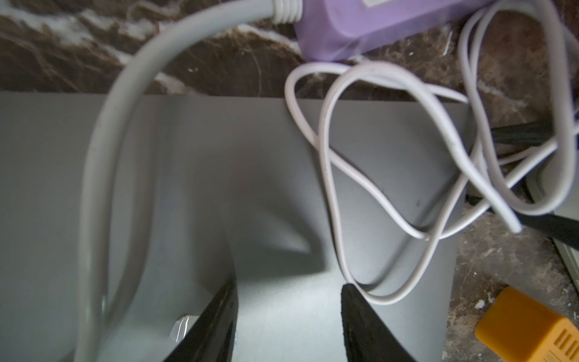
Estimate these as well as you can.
### what's the side-to-side gap from the fingers to the purple power strip
Right by 0.8 in

### How far into the scene is the purple power strip, counting from the camera?
Approximately 2.8 in

